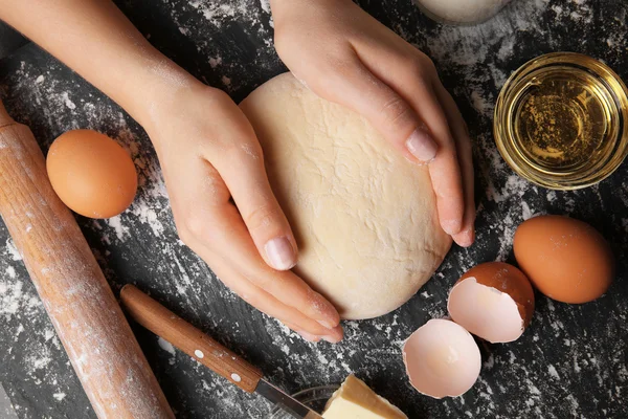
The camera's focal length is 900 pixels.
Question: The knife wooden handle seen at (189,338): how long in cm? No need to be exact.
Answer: 9 cm

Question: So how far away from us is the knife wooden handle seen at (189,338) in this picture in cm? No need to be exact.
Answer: 51 cm

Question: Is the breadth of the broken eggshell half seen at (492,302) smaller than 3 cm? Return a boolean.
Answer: false

